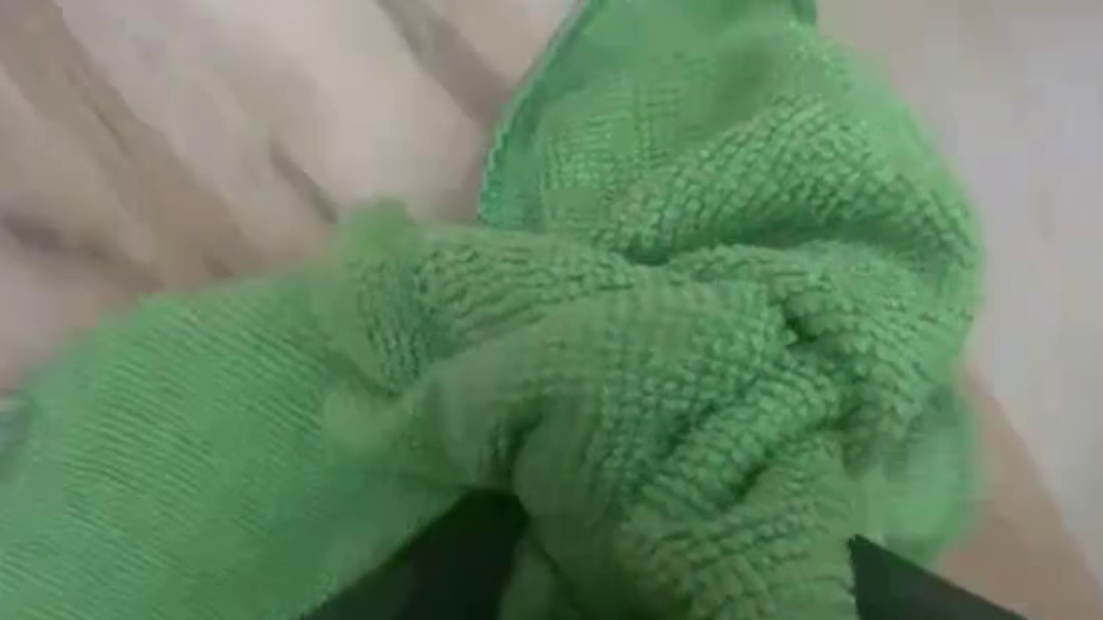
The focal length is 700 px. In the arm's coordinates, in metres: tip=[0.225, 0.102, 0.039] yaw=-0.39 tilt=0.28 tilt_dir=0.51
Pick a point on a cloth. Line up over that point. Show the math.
Cloth: pixel (720, 489)
Where the gripper would land: (615, 493)
Error right in the image ≈ 0.004 m
Error up in the image ≈ 0.009 m
Image right, in the arm's axes = (cos(yaw), sin(yaw)) = (cos(-0.39), sin(-0.39)) = (0.925, -0.380)
Image up, in the arm's axes = (-sin(yaw), cos(yaw)) = (0.380, 0.925)
Move = error right × image right + error up × image up = 0.004 × (0.925, -0.380) + 0.009 × (0.380, 0.925) = (0.007, 0.007) m
Goal = tip + move = (0.225, 0.102) + (0.007, 0.007) = (0.232, 0.109) m
Length of the move = √(0.007² + 0.007²) = 0.010 m
Lined up already (within 0.02 m)? 0.010 < 0.02, so yes
